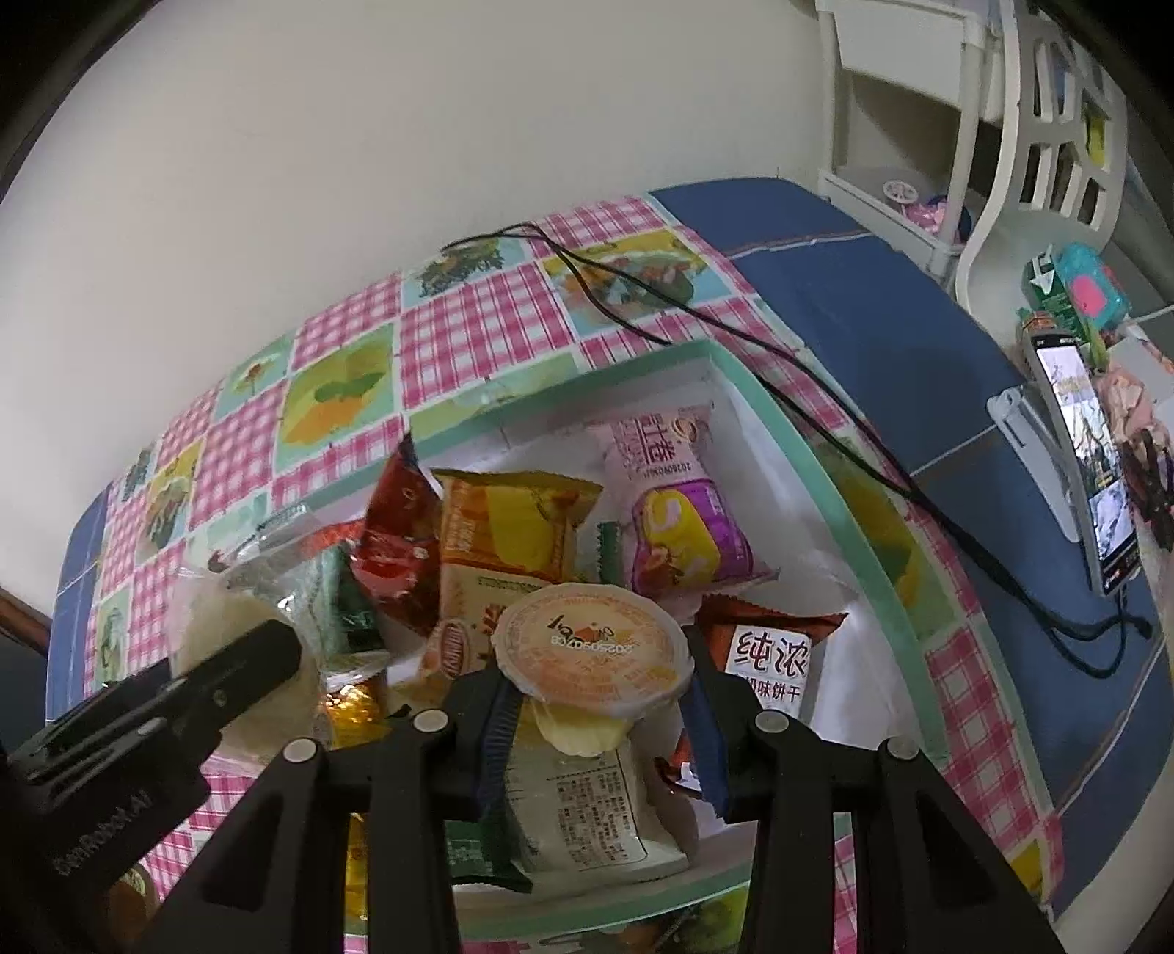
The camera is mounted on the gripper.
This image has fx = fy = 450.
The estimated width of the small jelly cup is forty-eight millimetres.
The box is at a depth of one hundred eighty-five millimetres.
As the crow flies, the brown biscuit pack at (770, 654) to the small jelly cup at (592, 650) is eighty millimetres.
